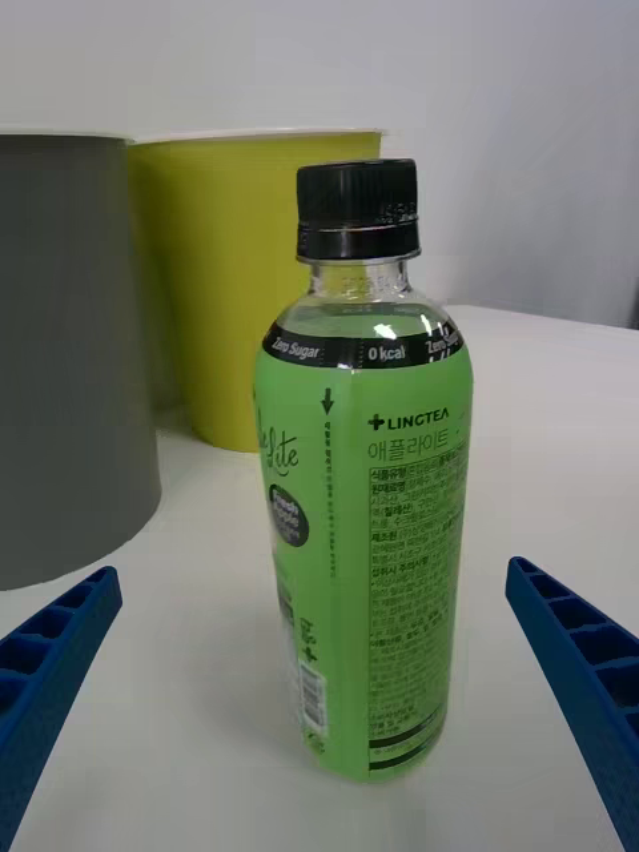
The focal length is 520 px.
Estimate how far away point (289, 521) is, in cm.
15.1
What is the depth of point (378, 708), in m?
0.173
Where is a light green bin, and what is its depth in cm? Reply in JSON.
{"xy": [254, 281], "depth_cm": 36.1}
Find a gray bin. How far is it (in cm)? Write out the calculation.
Pixel: (68, 361)
Edges: (80, 136), (80, 567)
Size in the image = 567 − 136 = 431 px
Physical size ≈ 22.8 cm
Depth = focal length × physical size / size in the image = 520 × 22.8 / 431 = 27.5 cm
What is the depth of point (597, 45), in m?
0.847
